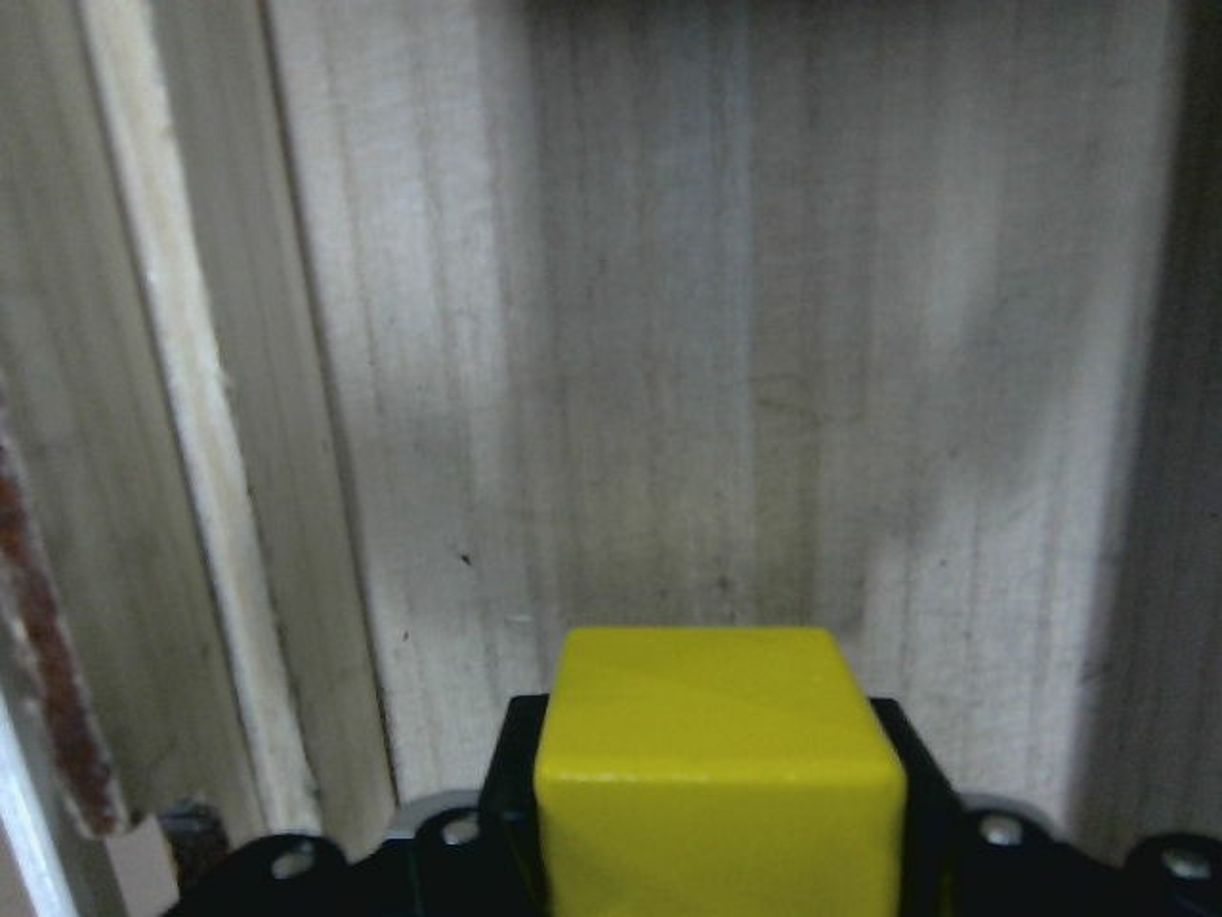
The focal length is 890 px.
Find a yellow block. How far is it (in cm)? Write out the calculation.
Pixel: (718, 774)
Edge pixels: (535, 772), (902, 772)
Size in pixels = 902 - 535 = 367 px
Physical size ~ 4.7 cm
Depth = focal length * physical size / size in pixels = 890 * 4.7 / 367 = 11.4 cm
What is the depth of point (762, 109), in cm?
15.0
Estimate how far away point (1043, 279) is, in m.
0.160
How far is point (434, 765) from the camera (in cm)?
18.9
